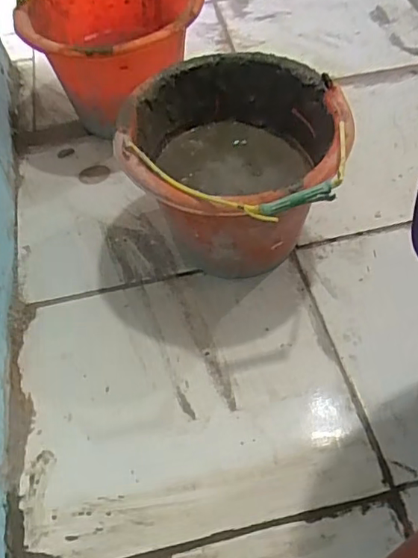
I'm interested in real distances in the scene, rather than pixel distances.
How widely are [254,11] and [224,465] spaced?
40.01 inches

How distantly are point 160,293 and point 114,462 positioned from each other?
0.240m

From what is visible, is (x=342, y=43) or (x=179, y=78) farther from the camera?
(x=342, y=43)

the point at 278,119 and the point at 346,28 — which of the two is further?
the point at 346,28

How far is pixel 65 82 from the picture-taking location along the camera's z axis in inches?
34.84

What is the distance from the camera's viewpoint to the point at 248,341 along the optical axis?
68.9 centimetres

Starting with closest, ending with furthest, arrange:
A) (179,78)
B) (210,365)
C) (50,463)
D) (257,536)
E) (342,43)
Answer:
(257,536) → (50,463) → (210,365) → (179,78) → (342,43)

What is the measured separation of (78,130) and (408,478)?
781mm

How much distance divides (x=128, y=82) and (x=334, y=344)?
0.518 m

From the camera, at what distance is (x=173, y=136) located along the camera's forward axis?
30.75 inches

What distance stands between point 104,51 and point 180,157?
19.0cm

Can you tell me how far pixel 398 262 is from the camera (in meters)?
0.741

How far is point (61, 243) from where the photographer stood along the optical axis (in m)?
0.828

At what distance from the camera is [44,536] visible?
1.820 feet

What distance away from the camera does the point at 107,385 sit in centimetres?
66.1

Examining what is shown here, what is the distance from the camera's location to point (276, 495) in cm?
56.5

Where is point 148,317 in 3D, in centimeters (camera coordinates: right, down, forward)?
(-8.2, 5.2, 72.3)

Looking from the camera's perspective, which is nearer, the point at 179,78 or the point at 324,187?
the point at 324,187

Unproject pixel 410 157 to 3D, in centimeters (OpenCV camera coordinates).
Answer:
(32.7, -19.7, 88.7)

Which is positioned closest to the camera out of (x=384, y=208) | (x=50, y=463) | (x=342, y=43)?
(x=50, y=463)

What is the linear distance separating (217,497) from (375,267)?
0.378 m

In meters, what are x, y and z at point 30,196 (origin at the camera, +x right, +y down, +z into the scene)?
(-0.293, -0.135, 0.902)

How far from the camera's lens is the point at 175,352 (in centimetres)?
68.6
